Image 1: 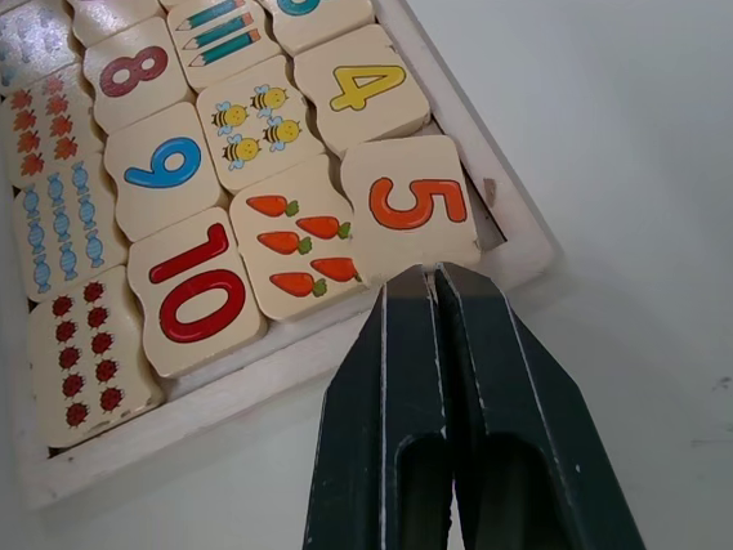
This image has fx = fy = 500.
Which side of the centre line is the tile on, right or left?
left
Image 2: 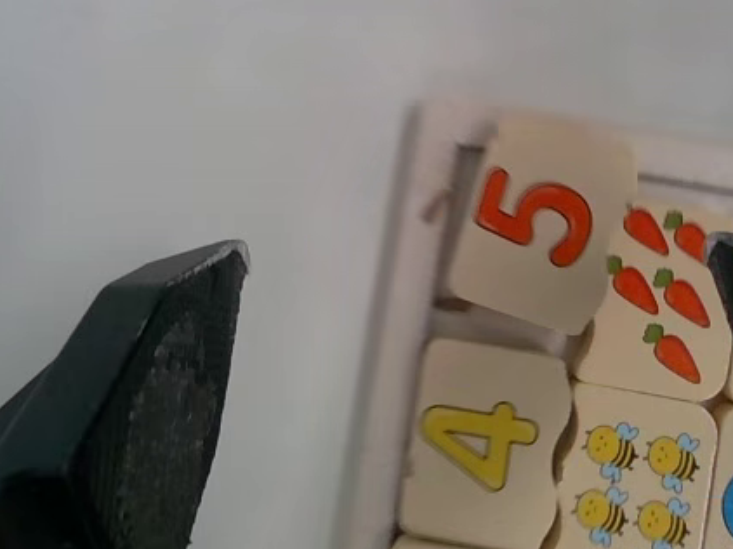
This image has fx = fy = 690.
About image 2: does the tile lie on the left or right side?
right
